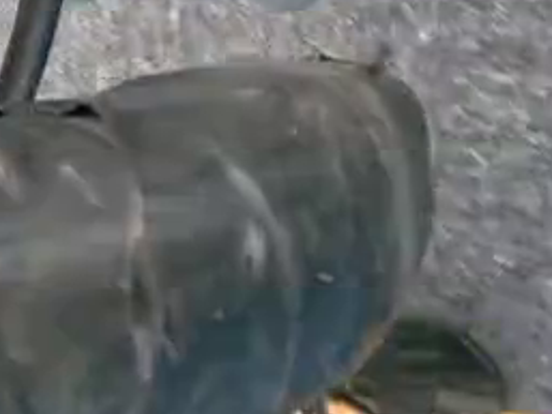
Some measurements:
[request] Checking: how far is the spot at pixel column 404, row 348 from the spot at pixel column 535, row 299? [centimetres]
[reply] Roughly 9.9 cm
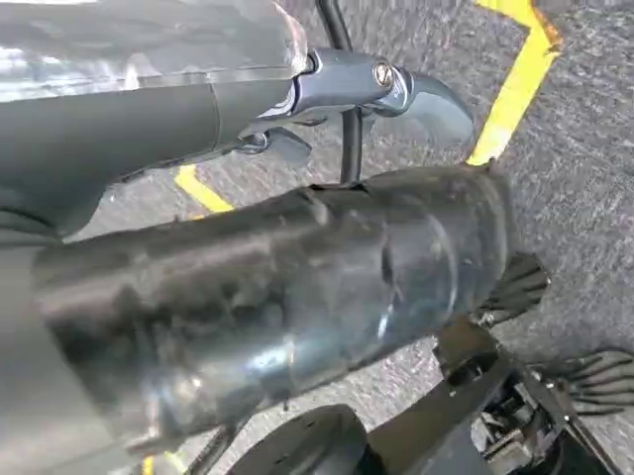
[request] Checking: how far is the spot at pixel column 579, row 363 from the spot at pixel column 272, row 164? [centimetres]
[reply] Roughly 66.9 cm
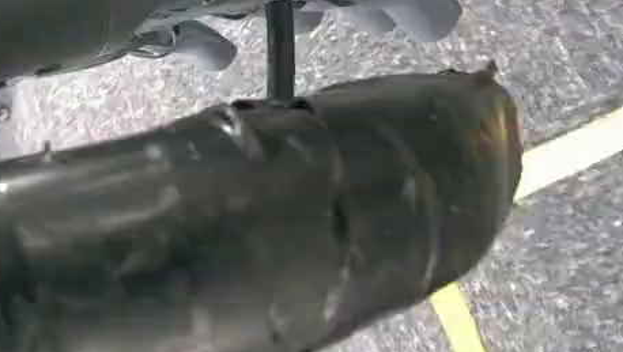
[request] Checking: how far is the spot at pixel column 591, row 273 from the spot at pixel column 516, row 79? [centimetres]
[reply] Roughly 22.2 cm
